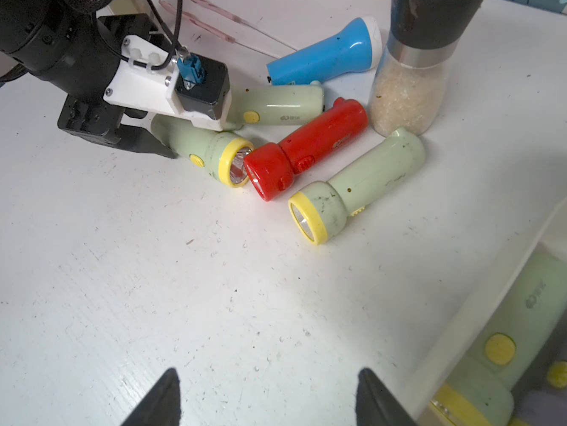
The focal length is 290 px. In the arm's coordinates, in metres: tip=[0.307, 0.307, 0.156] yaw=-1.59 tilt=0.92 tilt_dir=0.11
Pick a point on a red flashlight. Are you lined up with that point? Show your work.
Red flashlight: pixel (274, 163)
Where the gripper would land if it went straight down: (299, 374)
Error right in the image ≈ -0.013 m
Error up in the image ≈ 0.155 m
Image right, in the arm's axes = (cos(yaw), sin(yaw)) = (cos(-1.59), sin(-1.59)) = (-0.019, -1.000)
Image up, in the arm's axes = (-sin(yaw), cos(yaw)) = (1.000, -0.019)
Move = error right × image right + error up × image up = -0.013 × (-0.019, -1.000) + 0.155 × (1.000, -0.019) = (0.155, 0.010) m
New position = tip + move = (0.307, 0.307) + (0.155, 0.010) = (0.462, 0.317) m
Length of the move = √(0.155² + 0.010²) = 0.155 m
Lined up (within 0.02 m)? 0.155 ≥ 0.02, so no
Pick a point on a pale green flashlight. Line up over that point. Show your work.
Pale green flashlight: pixel (215, 150)
Where the gripper would land if it went straight down: (299, 374)
Error right in the image ≈ -0.068 m
Error up in the image ≈ 0.173 m
Image right, in the arm's axes = (cos(yaw), sin(yaw)) = (cos(-1.59), sin(-1.59)) = (-0.019, -1.000)
Image up, in the arm's axes = (-sin(yaw), cos(yaw)) = (1.000, -0.019)
Move = error right × image right + error up × image up = -0.068 × (-0.019, -1.000) + 0.173 × (1.000, -0.019) = (0.174, 0.065) m
New position = tip + move = (0.307, 0.307) + (0.174, 0.065) = (0.481, 0.372) m
Length of the move = √(0.174² + 0.065²) = 0.186 m
Lined up already (within 0.02 m)? 0.186 ≥ 0.02, so no
